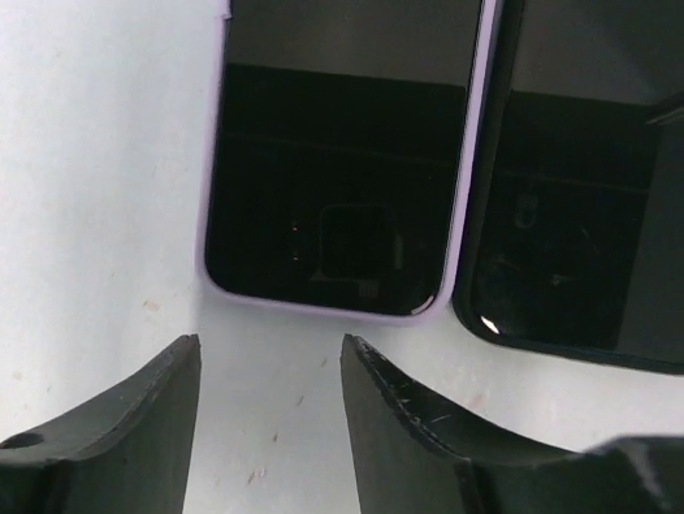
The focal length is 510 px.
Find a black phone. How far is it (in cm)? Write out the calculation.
Pixel: (353, 83)
Opposite edges: (219, 119), (472, 151)
Size in the image = sqrt((472 - 219)**2 + (151 - 119)**2) = 255 px
True size ~ 7.2 cm
Distance from the camera = focal length * true size / size in the image = 510 * 7.2 / 255 = 14.4 cm
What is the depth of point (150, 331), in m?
0.166
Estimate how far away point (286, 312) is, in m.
0.160
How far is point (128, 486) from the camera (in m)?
0.078
